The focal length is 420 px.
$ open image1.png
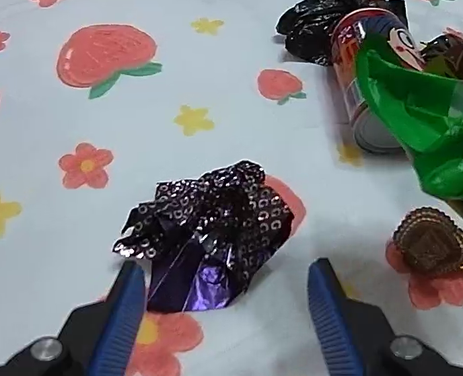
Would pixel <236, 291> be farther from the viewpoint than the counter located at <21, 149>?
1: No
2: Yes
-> 1
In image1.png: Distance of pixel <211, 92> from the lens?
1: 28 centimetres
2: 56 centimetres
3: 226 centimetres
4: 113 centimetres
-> 1
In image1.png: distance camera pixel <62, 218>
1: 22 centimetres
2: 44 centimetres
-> 1
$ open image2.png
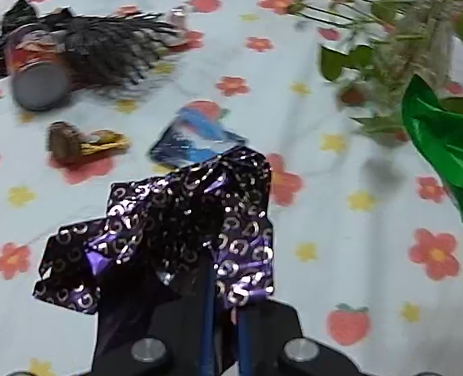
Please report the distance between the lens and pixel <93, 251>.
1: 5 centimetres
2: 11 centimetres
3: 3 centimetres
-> 2
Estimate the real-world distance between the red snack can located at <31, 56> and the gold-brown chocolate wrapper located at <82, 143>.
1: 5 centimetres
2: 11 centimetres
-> 2
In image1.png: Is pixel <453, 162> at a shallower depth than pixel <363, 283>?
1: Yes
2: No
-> 1
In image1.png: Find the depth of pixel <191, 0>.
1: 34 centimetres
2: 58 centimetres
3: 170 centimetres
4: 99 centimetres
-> 1
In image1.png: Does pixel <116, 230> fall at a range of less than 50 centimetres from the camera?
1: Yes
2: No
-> 1
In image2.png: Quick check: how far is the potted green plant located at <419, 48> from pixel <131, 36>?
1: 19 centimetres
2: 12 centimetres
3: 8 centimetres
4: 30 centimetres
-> 4
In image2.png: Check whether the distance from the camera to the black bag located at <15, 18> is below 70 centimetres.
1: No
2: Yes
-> 2
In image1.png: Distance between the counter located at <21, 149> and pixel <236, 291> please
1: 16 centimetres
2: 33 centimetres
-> 1
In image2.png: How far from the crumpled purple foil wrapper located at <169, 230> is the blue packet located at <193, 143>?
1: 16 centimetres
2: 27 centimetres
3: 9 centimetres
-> 2
